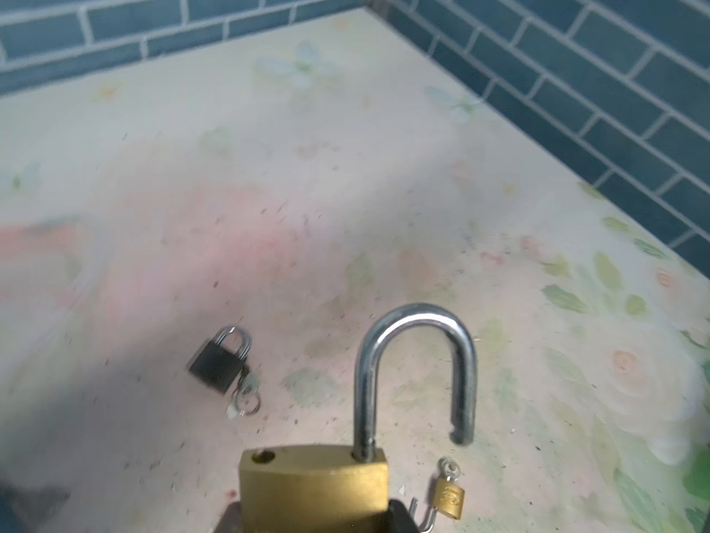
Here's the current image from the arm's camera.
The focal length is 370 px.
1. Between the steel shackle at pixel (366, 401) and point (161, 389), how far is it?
Approx. 229 mm
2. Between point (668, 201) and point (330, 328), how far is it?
Approx. 517 mm
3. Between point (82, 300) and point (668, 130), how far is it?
Approx. 687 mm
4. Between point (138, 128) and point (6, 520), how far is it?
Approx. 350 mm
